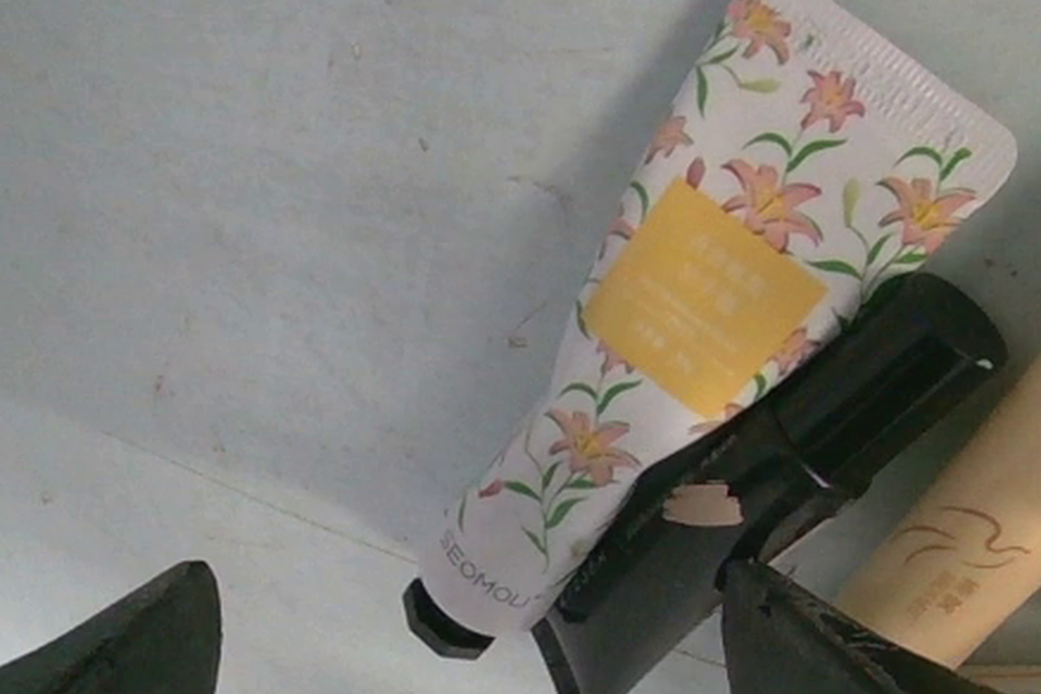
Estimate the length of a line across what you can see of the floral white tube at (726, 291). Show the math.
Real span ≈ 9.9 cm
Edge pixels: (486, 633), (896, 50)
Apparent span = √((896 - 486)² + (633 - 50)²) = 713 px
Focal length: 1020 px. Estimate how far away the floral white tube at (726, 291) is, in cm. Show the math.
Distance = focal length × real span / apparent span = 1020 × 9.9 / 713 = 14.2 cm
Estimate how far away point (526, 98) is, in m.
0.143
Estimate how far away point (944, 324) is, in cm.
12.2
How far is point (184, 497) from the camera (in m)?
0.226
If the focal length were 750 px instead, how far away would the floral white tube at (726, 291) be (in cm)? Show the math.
Distance = focal length × real span / apparent span = 750 × 9.9 / 713 = 10.4 cm
